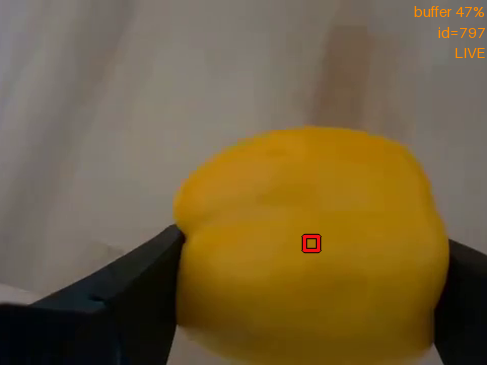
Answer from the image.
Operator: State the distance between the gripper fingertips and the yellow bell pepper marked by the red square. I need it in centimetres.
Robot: 2.8 centimetres
